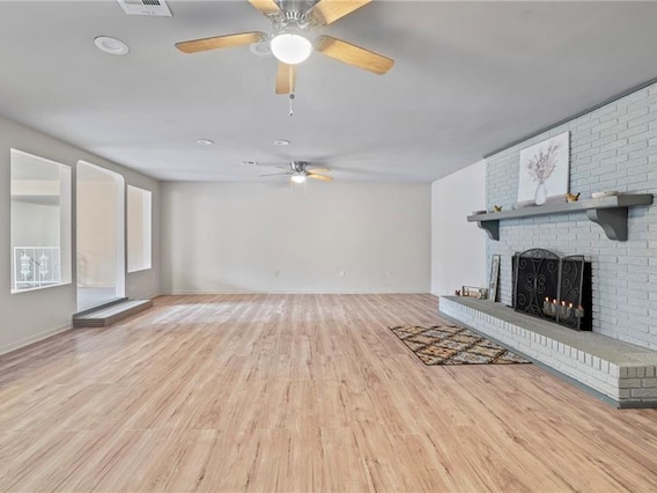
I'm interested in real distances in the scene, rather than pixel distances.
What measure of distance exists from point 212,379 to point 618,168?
4.34 m

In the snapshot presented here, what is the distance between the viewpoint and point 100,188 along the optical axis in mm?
7939

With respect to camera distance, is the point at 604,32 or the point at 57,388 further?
the point at 57,388

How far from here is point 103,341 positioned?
13.1 ft

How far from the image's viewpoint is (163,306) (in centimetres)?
631

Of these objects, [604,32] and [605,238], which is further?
[605,238]

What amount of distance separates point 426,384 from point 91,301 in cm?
591

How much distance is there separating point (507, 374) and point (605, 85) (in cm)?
275

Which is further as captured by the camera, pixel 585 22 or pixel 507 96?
pixel 507 96

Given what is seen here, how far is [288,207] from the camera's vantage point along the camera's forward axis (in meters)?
7.81

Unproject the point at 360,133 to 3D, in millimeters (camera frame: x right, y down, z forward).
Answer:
(398, -1444, 4264)

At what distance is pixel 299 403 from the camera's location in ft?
8.34

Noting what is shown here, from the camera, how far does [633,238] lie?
3.17 m

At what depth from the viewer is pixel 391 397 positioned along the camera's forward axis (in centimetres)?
266

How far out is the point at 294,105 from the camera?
10.9 ft

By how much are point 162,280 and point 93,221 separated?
7.94ft

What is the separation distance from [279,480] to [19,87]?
12.3ft

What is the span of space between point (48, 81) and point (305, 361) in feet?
11.3

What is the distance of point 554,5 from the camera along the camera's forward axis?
1.97m

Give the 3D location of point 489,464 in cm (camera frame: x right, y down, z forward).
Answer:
(90, 122, 190)

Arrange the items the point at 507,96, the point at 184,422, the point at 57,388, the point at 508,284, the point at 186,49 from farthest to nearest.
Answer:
1. the point at 508,284
2. the point at 507,96
3. the point at 57,388
4. the point at 184,422
5. the point at 186,49

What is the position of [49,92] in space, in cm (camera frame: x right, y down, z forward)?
(-254, -140, 290)

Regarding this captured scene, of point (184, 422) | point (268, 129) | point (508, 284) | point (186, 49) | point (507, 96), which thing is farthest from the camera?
point (508, 284)
